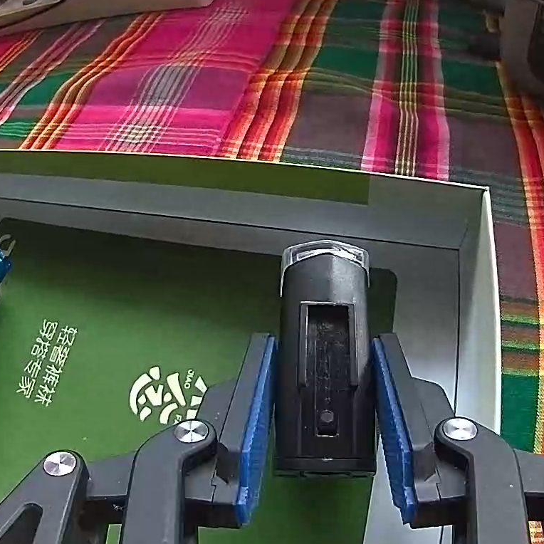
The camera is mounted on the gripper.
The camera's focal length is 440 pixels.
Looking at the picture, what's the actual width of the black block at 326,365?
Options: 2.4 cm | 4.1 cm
2.4 cm
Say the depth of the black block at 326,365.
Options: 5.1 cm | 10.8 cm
10.8 cm
